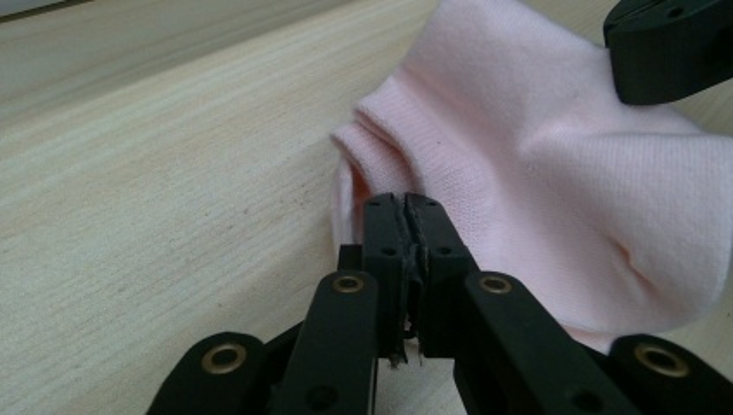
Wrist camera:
Question: How far away does the surface at x=519, y=236 sit from the point where this was shot? (Unit: millimetres)
Answer: 100

Question: From this vantage point, how far off is the surface at x=682, y=253? (Unit: millimetres)
Answer: 80

Question: Give me the range from the camera to the surface at x=422, y=289. (Unit: millimetres)
Answer: 69

Question: What's the camera depth reading for the surface at x=230, y=111? (Unit: millimetres)
Answer: 129

